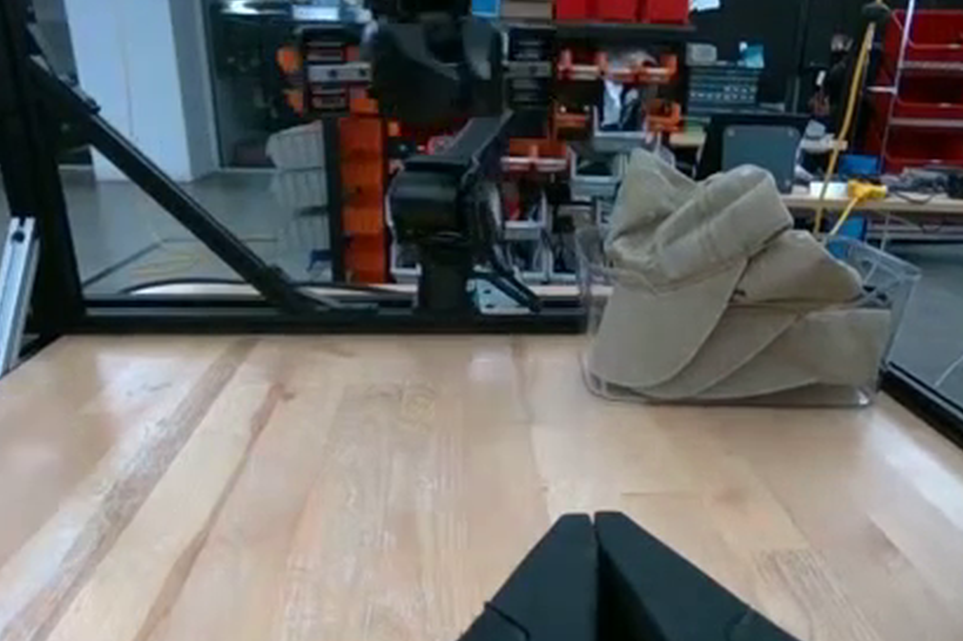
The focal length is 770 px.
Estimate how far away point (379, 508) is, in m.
0.44
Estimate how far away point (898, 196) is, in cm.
221.8
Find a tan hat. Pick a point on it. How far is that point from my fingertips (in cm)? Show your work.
Where the fingertips would meet: at (590, 544), depth ~ 10.9 cm
Tan hat: at (689, 228), depth ~ 57.0 cm
Ahead = object depth - fingertip depth = 57.0 - 10.9 = 46.1 cm
Right of the fingertips ~ 11.9 cm
Down from the fingertips ~ -15.7 cm
Straight-line distance = sqrt(ahead**2 + right**2 + down**2) = sqrt(46.1**2 + 11.9**2 + (-15.7)**2) = 50.1 cm
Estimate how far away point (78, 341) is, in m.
0.70
